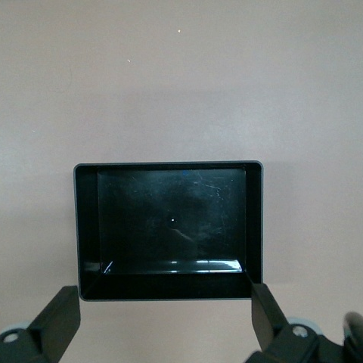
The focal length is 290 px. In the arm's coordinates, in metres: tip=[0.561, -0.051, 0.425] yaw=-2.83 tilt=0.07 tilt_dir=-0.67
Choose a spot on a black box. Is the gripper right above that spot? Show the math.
Black box: at (168, 165)
Going straight down, the gripper lands at: (185, 199)
Offset right in the image ~ -0.032 m
Offset up in the image ~ 0.070 m
Image right, in the arm's axes = (cos(yaw), sin(yaw)) = (cos(-2.83), sin(-2.83)) = (-0.952, -0.307)
Image up, in the arm's axes = (-sin(yaw), cos(yaw)) = (0.307, -0.952)
Move = offset right * image right + offset up * image up = -0.032 * (-0.952, -0.307) + 0.070 * (0.307, -0.952) = (0.052, -0.057) m
Goal = tip + move = (0.561, -0.051) + (0.052, -0.057) = (0.613, -0.108) m
Length of the move = sqrt(0.052**2 + (-0.057)**2) = 0.077 m
Lined up (within 0.02 m)? 0.077 >= 0.02, so no
